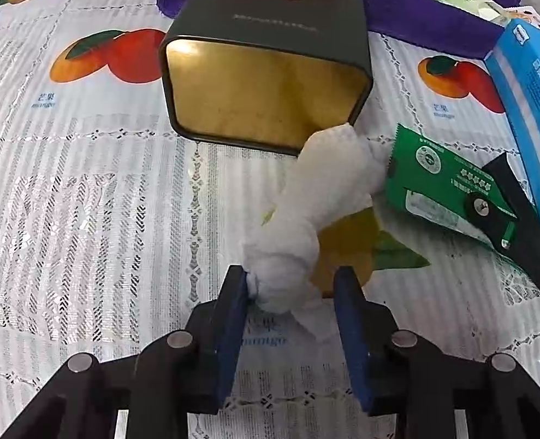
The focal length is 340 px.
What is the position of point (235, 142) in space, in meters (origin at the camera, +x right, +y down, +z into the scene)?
(-0.017, -0.036, 0.156)

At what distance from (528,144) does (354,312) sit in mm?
187

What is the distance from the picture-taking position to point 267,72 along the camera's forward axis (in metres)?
0.113

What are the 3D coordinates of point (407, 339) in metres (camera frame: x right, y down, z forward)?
(0.034, 0.031, 0.077)

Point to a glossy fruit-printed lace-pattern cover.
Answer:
(50, 167)

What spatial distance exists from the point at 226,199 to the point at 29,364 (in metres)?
0.117

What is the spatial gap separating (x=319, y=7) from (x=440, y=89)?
0.418 feet

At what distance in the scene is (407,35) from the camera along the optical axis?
205 millimetres

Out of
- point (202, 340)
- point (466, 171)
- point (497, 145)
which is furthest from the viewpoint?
point (497, 145)

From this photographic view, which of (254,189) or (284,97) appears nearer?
(284,97)

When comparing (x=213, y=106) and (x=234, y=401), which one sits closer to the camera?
(x=234, y=401)

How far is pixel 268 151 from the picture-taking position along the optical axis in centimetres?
15.9

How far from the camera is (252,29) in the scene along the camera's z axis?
104 millimetres

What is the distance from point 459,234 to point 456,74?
0.135 m

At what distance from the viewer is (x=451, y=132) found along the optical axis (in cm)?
18.0

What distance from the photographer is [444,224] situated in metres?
0.145

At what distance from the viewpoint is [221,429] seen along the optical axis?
0.107 meters

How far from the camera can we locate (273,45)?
4.02 inches
